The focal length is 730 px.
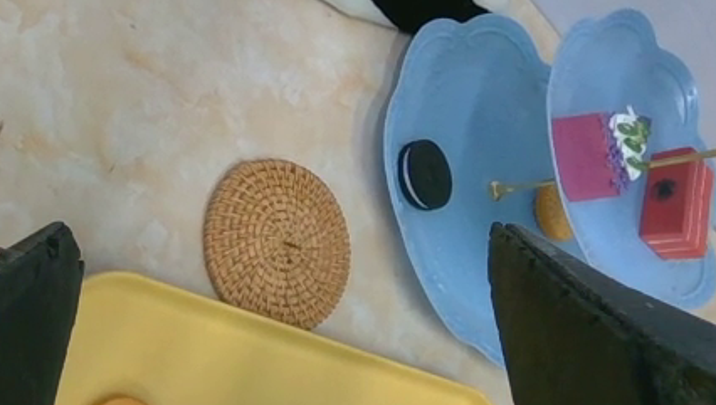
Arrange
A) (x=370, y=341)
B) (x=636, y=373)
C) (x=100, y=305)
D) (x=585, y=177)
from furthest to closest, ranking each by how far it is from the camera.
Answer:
1. (x=370, y=341)
2. (x=585, y=177)
3. (x=100, y=305)
4. (x=636, y=373)

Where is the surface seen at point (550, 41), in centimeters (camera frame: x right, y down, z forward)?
(17.4, -14.8, 67.5)

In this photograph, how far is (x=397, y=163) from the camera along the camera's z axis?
18.56 inches

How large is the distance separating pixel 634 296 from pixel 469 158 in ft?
1.390

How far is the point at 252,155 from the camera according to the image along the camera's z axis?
0.404 m

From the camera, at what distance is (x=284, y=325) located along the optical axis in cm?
38.1

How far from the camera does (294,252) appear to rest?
1.342ft

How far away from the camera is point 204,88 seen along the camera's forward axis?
38.8 centimetres

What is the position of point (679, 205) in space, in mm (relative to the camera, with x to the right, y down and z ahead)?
(199, 1, 476)

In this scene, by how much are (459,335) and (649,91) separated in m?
0.205

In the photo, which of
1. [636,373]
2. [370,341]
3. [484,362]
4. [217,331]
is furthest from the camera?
[484,362]

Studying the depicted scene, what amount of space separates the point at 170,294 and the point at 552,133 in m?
0.218

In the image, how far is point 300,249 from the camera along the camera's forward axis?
1.353 feet

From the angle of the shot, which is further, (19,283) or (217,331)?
(217,331)

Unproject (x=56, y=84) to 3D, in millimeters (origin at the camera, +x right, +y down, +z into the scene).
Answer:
(-144, -56, 329)

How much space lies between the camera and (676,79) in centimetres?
51.0

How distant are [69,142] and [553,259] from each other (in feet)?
0.883

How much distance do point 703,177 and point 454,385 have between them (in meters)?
0.207

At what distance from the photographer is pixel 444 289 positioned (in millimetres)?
487

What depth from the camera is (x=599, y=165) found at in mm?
407

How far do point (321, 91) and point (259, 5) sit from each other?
6.5 cm

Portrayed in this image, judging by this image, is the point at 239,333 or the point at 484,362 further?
the point at 484,362

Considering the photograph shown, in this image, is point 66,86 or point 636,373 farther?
point 66,86
